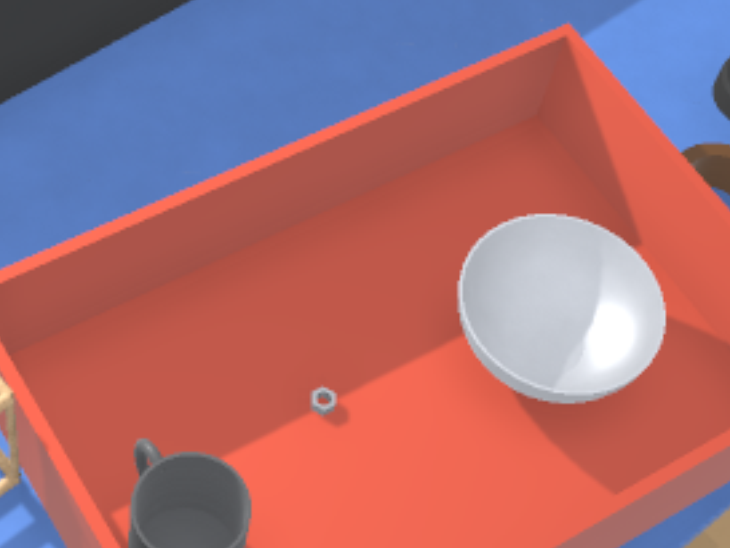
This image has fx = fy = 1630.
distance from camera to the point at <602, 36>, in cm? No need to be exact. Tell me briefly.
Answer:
It's 163 centimeters away.
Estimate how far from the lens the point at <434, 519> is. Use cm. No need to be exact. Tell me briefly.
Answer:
I'd say 132 centimeters.
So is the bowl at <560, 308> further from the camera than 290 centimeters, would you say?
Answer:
nope
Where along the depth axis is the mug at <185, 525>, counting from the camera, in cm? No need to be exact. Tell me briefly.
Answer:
Its depth is about 129 centimeters.
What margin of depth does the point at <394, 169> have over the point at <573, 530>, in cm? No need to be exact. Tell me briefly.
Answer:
28 centimeters.
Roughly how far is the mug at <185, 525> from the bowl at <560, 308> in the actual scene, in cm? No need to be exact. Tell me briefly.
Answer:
approx 39 centimeters
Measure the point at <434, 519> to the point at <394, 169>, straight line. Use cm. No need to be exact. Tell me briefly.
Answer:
Looks like 33 centimeters.
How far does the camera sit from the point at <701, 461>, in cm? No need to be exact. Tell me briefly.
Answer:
Close to 125 centimeters.
